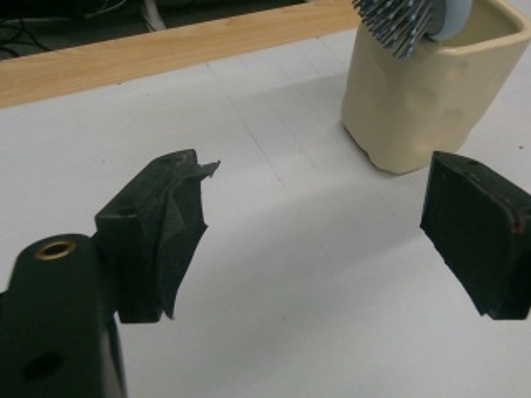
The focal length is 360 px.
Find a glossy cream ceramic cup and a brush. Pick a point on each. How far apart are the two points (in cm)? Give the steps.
Glossy cream ceramic cup: pixel (415, 103), depth ≈ 21.2 cm
Brush: pixel (399, 20), depth ≈ 16.1 cm
Gap across the image ≈ 3.4 cm
Depth gap = 21.2 - 16.1 = 5.1 cm
Total distance = √(gap across the image² + depth gap²) = √(3.4² + 5.1²) = 6.1 cm
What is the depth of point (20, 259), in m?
0.068
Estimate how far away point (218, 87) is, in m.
0.319
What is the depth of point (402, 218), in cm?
25.4
